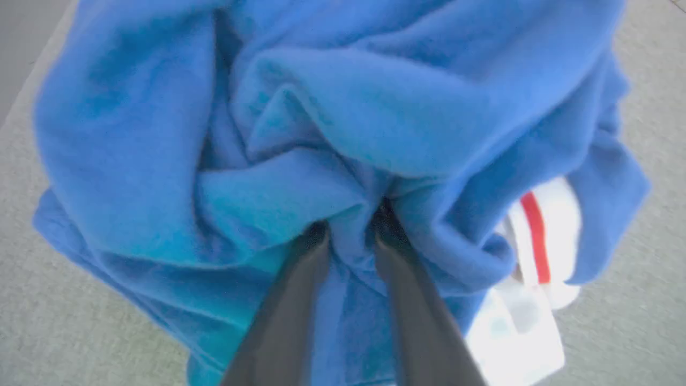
I'd like the distance from the camera to the spot at pixel column 89, row 296. (in inches) Number only. 4.2
What's the camera's distance to the spot at pixel column 160, row 334? (in inches) Number only. 4.2
In the actual world, the spot at pixel column 89, row 296 is how far from the spot at pixel column 160, row 334? (in inches) Number only. 1.4
